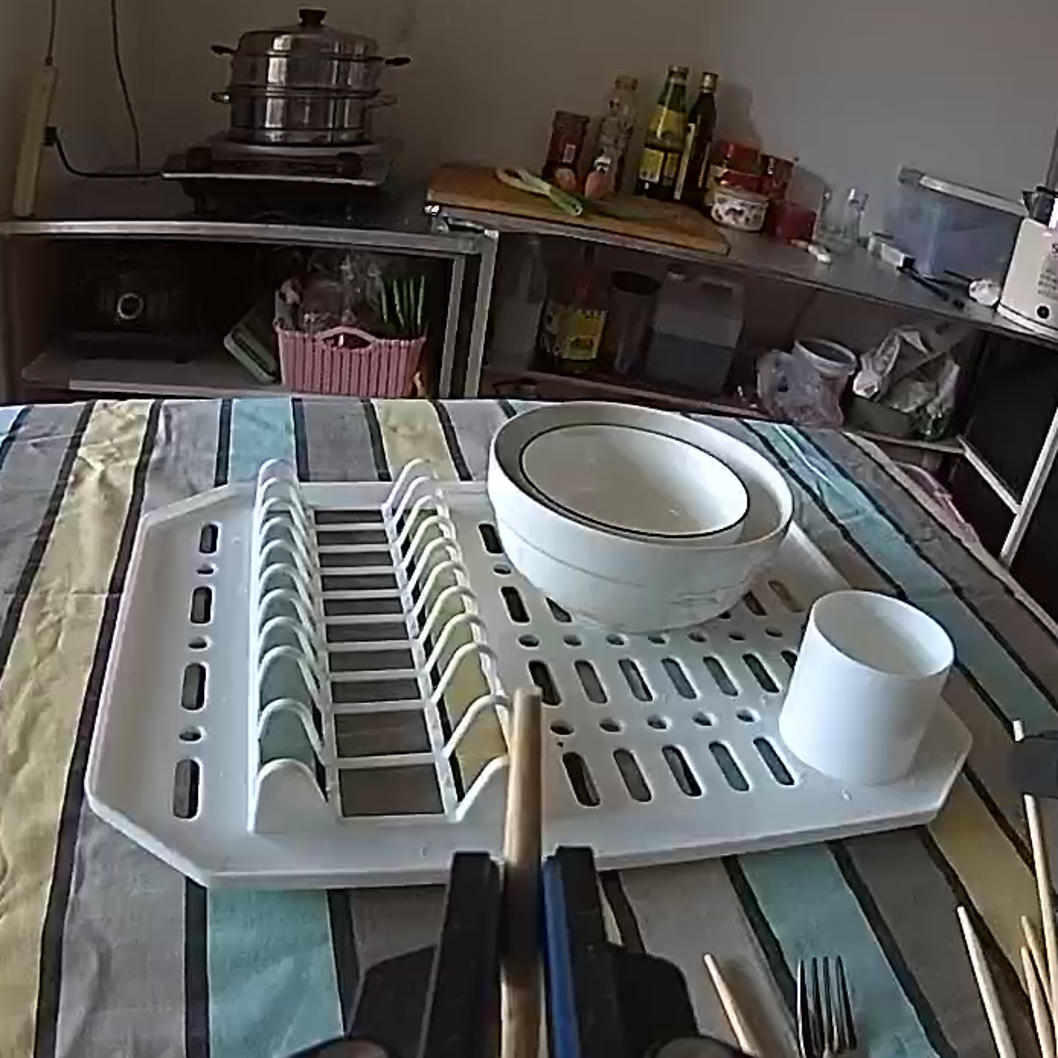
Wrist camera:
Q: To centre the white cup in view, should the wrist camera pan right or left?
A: Right
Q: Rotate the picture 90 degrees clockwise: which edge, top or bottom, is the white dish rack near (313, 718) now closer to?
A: Top
